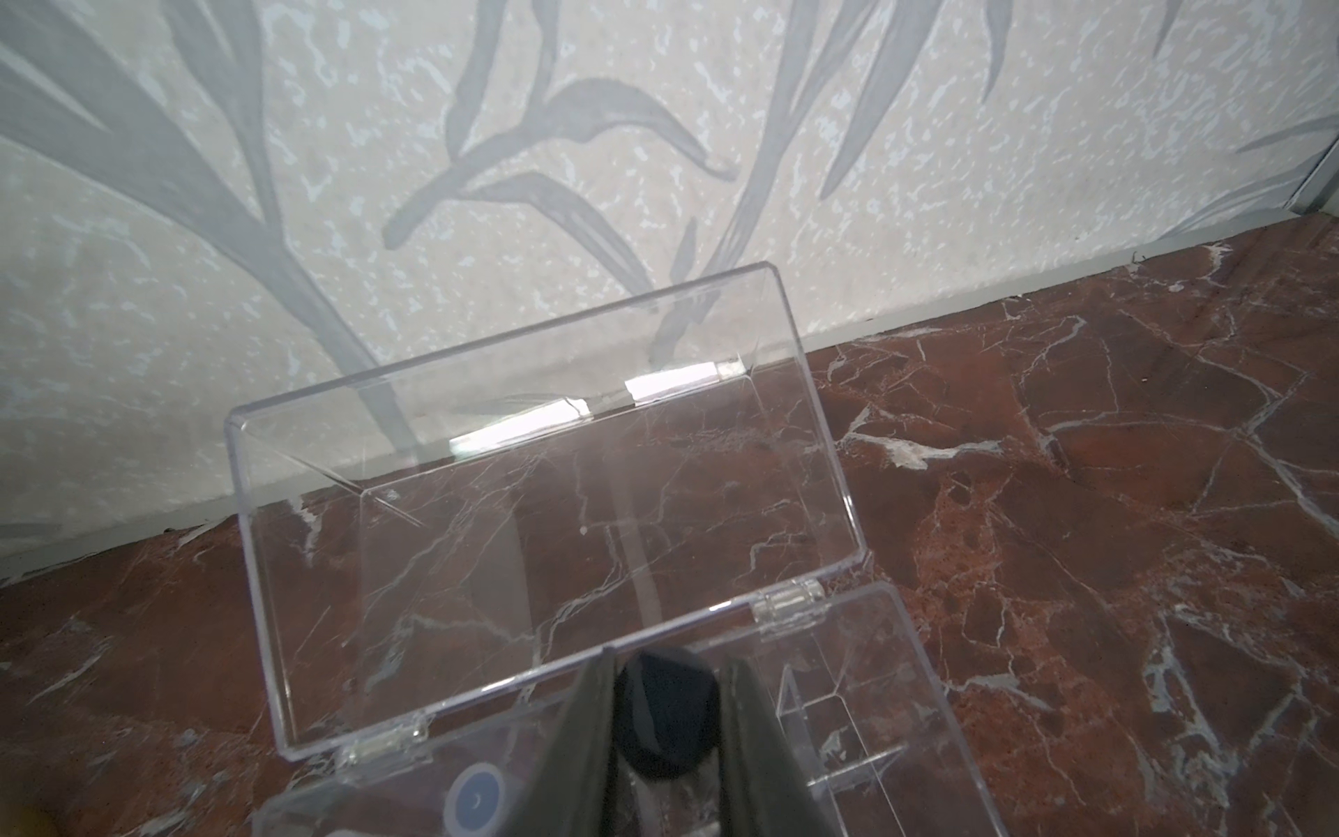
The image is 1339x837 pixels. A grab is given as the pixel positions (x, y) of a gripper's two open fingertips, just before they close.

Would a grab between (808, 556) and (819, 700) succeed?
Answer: Yes

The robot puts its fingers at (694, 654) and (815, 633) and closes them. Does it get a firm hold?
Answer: No

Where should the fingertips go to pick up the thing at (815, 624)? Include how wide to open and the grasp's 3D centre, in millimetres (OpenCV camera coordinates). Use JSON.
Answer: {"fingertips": [[833, 557], [838, 702]], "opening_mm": 46, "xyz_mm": [57, 66, 160]}

